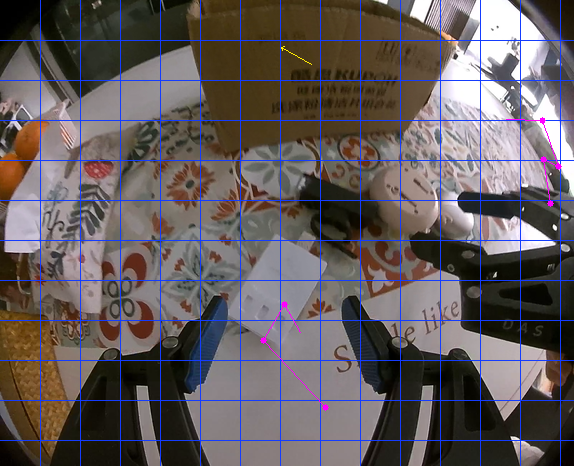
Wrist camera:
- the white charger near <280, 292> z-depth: 162 mm
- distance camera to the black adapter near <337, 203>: 172 mm
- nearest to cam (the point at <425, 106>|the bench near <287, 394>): the bench near <287, 394>
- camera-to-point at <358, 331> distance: 91 mm
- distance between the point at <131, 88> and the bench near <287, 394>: 546 mm
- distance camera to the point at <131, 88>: 273 mm
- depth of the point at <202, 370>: 75 mm
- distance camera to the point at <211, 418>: 143 mm
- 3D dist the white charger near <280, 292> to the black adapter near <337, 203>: 84 mm
